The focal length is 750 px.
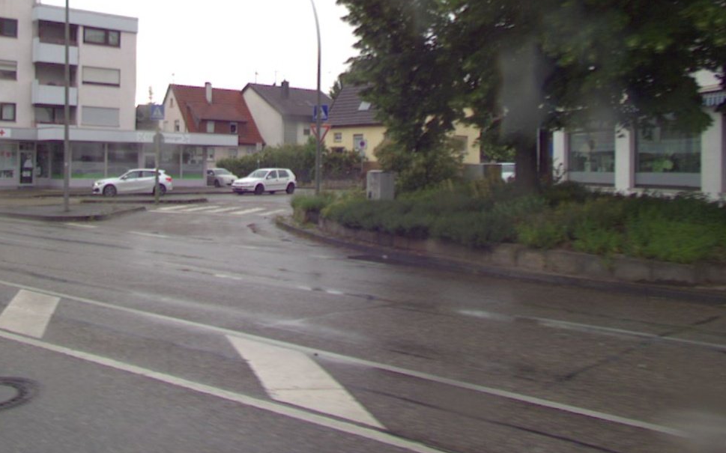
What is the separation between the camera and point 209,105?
7748 cm

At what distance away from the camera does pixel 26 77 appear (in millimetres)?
46675

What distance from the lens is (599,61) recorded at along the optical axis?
39.2ft

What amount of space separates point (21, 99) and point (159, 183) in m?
15.3

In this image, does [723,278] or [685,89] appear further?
[685,89]

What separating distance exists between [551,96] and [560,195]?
4.26m

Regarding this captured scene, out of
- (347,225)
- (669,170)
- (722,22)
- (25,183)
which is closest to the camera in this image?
(722,22)

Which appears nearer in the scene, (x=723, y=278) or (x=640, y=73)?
(x=723, y=278)

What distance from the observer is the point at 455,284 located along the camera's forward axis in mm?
13215

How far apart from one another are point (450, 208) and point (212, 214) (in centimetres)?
1346

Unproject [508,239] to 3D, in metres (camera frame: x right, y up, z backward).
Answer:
(2.25, -0.18, -12.60)

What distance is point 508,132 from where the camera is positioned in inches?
518

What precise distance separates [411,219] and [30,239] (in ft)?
25.8

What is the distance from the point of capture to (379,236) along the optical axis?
15282 mm

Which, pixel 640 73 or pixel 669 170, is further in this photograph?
pixel 669 170

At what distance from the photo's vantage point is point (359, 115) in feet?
191

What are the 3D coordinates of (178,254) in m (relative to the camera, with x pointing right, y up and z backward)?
(-3.31, -0.51, -13.26)

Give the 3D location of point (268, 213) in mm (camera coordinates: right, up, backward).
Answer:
(-3595, 477, -28180)

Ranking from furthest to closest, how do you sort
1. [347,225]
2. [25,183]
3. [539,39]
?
[25,183], [347,225], [539,39]

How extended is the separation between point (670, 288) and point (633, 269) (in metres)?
0.66

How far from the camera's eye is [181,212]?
26.3 m

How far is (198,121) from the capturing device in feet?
242

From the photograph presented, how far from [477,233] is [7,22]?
43.4 metres
